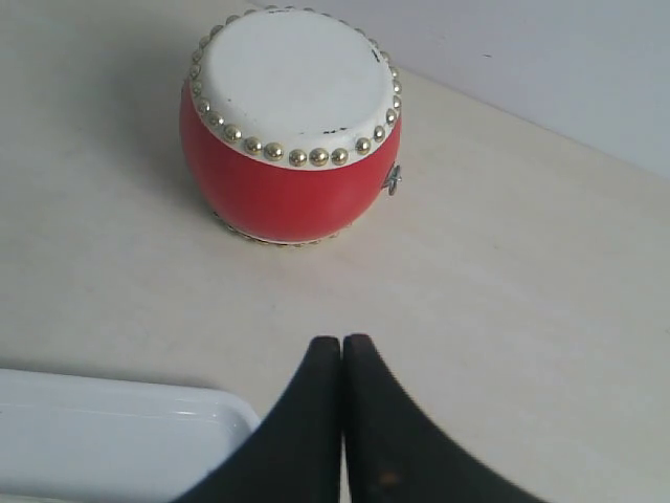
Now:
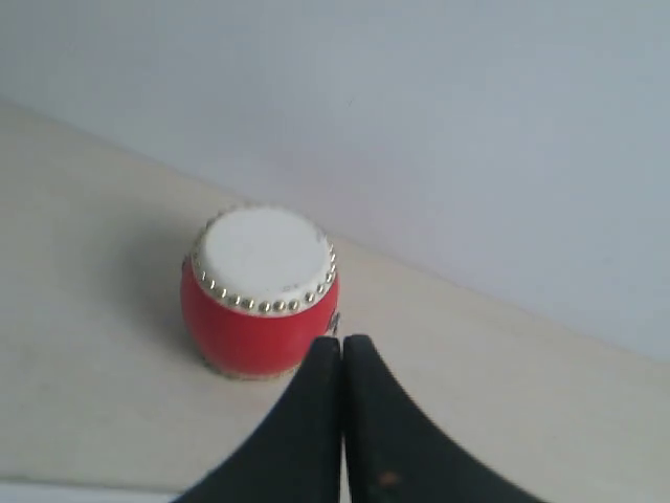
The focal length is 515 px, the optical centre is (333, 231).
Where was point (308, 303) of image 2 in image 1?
[360, 152]
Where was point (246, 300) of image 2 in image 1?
[270, 146]
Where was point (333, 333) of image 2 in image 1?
[390, 193]
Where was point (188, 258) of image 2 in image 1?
[187, 81]
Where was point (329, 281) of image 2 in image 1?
[390, 122]
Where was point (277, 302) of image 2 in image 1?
[317, 150]
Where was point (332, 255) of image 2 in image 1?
[395, 86]
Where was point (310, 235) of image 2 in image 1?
[364, 52]
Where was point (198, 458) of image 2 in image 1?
[211, 340]
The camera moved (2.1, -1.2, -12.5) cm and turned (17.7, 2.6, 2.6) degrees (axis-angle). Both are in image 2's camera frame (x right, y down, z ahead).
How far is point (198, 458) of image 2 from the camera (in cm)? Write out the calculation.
Match in image 1: (211, 340)
Lens distortion: small
Corrected for the turn = (211, 340) rotated by (-17.7, -2.6, -2.6) degrees = (178, 534)
Disparity in y = 534 - 458 = 76 px
Pixels from centre = 534 - 231 = 303 px
Depth = (focal length * move down - pixels from centre * move ahead) / disparity = (515 * (-1.2) - 303 * (-12.5)) / 76 = (-618 - (-3787.5)) / 76 = 3169.5 / 76 = 41.7 cm
